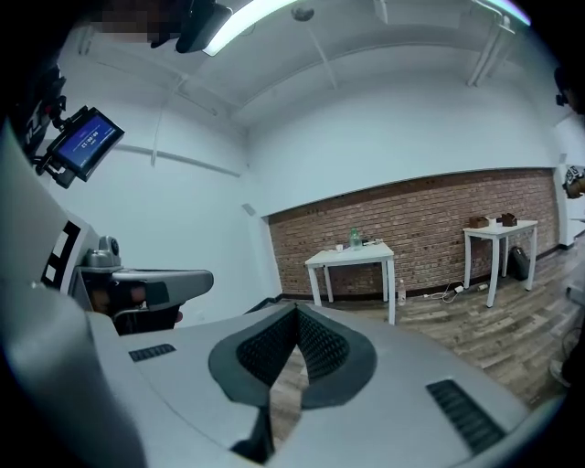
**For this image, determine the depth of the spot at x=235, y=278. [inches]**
Looks like 67.2 inches.

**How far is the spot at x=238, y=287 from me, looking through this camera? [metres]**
Roughly 1.723 metres from the viewpoint.

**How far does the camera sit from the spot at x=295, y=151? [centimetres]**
176.2 centimetres, roughly.

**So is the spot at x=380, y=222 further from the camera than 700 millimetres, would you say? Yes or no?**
yes

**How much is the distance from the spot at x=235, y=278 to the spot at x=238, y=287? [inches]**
roughly 5.4 inches

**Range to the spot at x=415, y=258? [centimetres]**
The camera is 134.5 centimetres from the spot at x=415, y=258.

